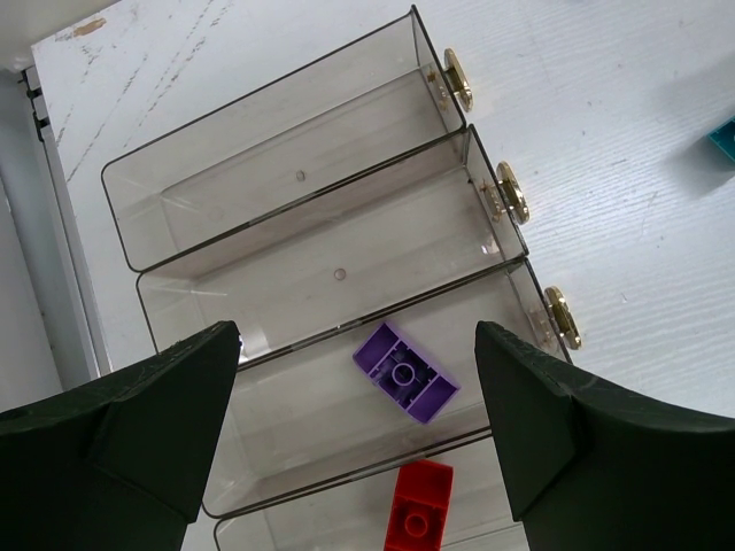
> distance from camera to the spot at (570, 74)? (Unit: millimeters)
301
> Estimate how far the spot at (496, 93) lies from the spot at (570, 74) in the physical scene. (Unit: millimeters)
49
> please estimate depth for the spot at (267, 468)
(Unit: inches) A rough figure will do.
13
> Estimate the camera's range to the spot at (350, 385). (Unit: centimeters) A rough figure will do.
31
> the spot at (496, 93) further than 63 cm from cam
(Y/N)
N
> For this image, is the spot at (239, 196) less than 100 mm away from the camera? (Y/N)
N
